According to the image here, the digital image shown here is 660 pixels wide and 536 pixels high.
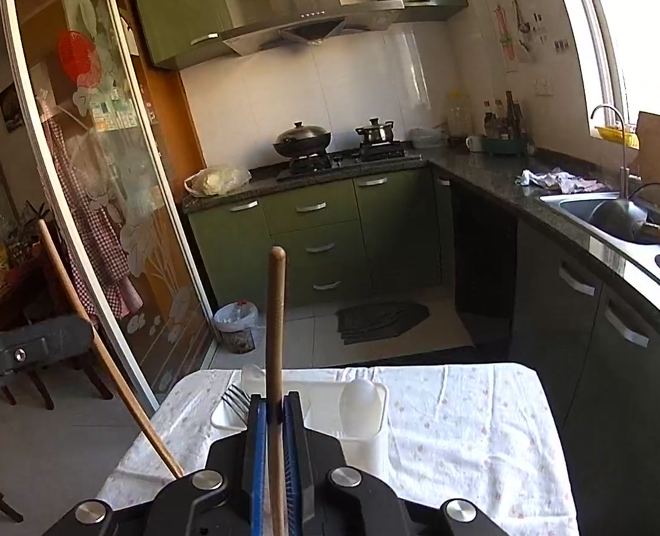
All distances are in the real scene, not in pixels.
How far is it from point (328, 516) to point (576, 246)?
0.79m

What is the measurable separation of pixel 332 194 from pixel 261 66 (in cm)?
98.5

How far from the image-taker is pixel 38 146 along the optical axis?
80.8 cm

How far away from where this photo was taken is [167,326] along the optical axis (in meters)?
1.48

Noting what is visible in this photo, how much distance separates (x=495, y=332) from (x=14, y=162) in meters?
3.40

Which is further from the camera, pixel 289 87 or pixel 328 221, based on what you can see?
pixel 289 87

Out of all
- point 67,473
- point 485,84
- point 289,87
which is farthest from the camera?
point 289,87

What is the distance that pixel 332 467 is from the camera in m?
0.08

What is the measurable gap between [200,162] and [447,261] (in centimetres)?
156.9

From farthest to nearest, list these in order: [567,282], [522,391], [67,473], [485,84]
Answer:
[485,84]
[67,473]
[567,282]
[522,391]

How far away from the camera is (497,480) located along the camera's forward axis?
1.072ft

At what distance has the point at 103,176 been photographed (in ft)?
3.86

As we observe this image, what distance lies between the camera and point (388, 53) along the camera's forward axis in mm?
2008

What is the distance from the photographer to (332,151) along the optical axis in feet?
7.28

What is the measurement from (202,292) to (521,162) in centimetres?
170.7

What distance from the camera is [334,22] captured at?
1.65m

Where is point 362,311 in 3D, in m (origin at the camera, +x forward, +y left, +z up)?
(2.050, -0.180, -0.238)

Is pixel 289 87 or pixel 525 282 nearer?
pixel 525 282

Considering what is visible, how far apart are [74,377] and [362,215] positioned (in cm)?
199.4

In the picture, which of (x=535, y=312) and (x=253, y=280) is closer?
(x=535, y=312)

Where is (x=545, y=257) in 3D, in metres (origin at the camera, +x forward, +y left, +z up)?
(0.810, -0.536, 0.043)

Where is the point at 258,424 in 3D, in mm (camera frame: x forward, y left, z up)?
(95, 19, -43)

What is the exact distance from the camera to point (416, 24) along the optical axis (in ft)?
6.32
